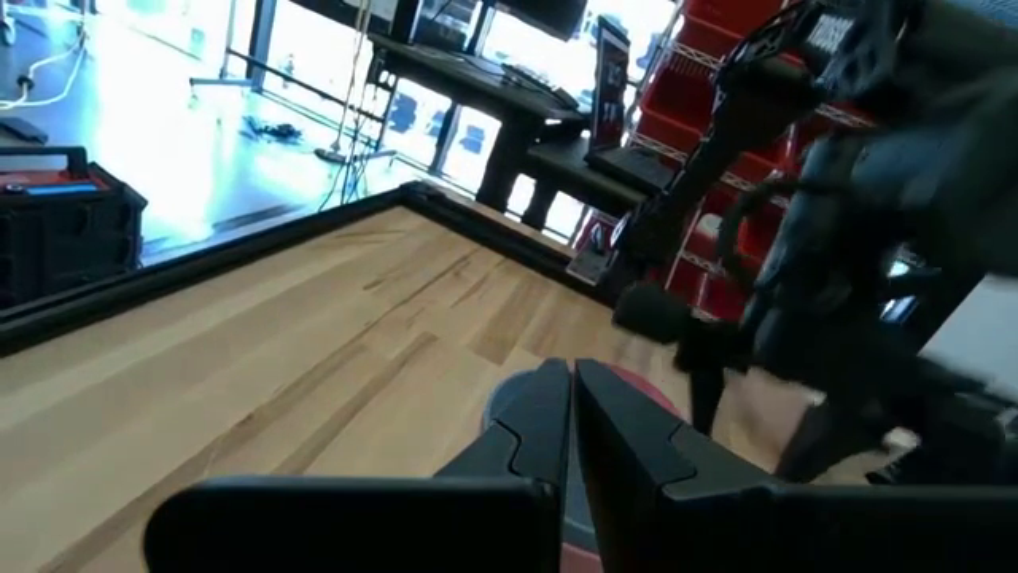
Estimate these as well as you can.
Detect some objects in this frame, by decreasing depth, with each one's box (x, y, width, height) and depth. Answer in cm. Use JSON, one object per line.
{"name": "black keyboard", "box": [501, 64, 53, 28], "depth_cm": 122.5}
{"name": "black tool box", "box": [0, 146, 146, 163], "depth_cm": 122.2}
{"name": "black computer monitor", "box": [590, 16, 40, 135], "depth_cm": 116.8}
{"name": "black laptop", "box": [585, 18, 89, 176], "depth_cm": 114.7}
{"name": "black desk", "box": [369, 35, 216, 177], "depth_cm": 107.6}
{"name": "black desk", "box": [522, 138, 125, 91], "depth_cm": 106.1}

